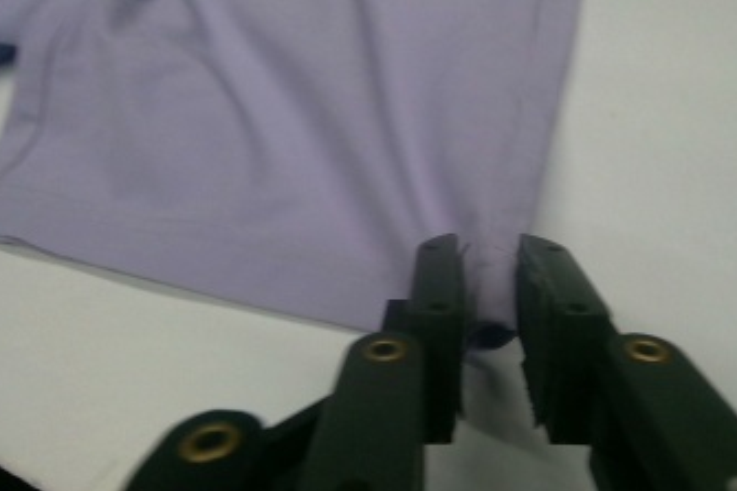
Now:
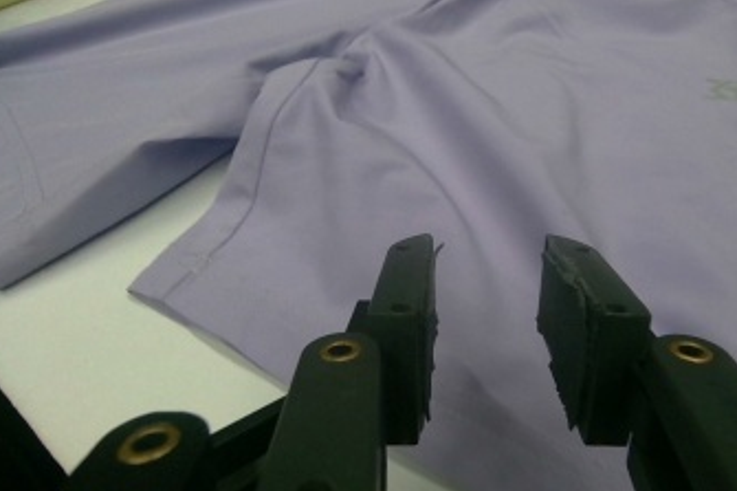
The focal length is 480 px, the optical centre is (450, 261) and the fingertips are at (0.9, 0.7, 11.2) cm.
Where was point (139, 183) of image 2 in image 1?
out of view
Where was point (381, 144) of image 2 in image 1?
[159, 50]
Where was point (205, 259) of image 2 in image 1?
out of view
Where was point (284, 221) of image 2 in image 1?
[75, 137]
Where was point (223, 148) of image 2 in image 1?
out of view
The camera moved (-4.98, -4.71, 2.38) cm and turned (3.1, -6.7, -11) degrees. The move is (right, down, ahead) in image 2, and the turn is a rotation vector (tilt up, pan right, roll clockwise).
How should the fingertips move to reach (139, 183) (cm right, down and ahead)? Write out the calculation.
Same point in image 1: out of view, so can't triangulate
Depth by eye ≈ 18.4 cm
Right of the camera = (x - centre x) × depth / focal length = (139 - 450) × 18.4 / 480 = -11.9 cm
Down from the camera = (y - centre y) × depth / focal length = (183 - 261) × 18.4 / 480 = -3.0 cm
From the fingertips = (right, down, depth) - fingertips = (-11.9, -3.0, 18.4) - (0.9, 0.7, 11.2) = (-12.8, -3.7, 7.2) cm
Would closing now pinch that exact spot? no
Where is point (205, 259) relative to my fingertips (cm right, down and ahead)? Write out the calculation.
Same point in image 1: out of view, so can't triangulate
Depth by eye ≈ 16.7 cm
Right of the camera = (x - centre x) × depth / focal length = (205 - 450) × 16.7 / 480 = -8.5 cm
Down from the camera = (y - centre y) × depth / focal length = (259 - 261) × 16.7 / 480 = -0.1 cm
From the fingertips = (right, down, depth) - fingertips = (-8.5, -0.1, 16.7) - (0.9, 0.7, 11.2) = (-9.4, -0.8, 5.5) cm
Would closing now pinch that exact spot? no
